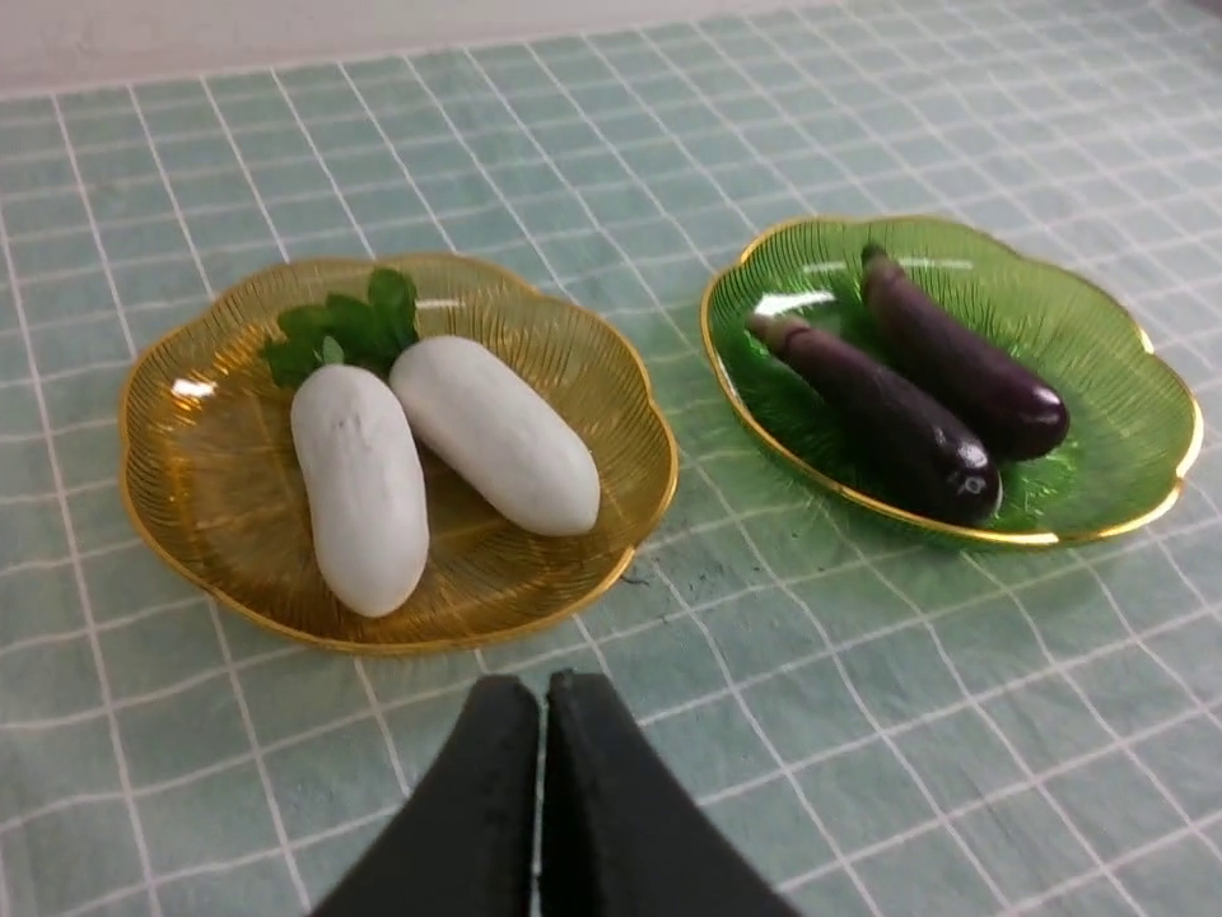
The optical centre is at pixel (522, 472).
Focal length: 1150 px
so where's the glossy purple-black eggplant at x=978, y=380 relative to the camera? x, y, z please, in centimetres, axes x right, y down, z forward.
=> (22.7, -4.7, 57.5)
